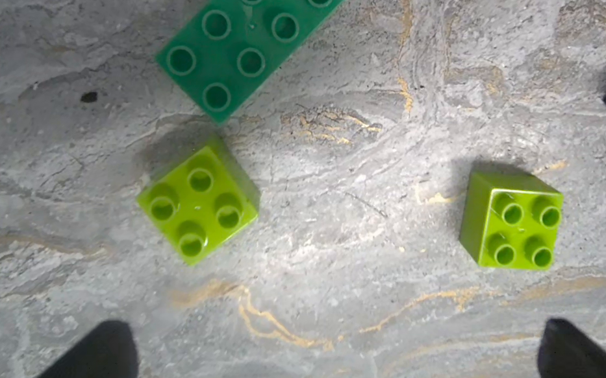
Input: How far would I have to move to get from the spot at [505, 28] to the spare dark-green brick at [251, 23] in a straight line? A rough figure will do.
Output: Close to 10 cm.
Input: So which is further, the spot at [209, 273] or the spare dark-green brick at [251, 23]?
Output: I'd go with the spot at [209, 273].
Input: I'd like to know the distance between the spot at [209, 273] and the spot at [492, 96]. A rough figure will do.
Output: It comes to 13 cm.
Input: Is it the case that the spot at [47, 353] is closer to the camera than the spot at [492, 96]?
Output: no
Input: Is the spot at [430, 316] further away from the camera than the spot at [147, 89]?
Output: yes
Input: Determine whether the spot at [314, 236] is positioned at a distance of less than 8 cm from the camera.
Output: no
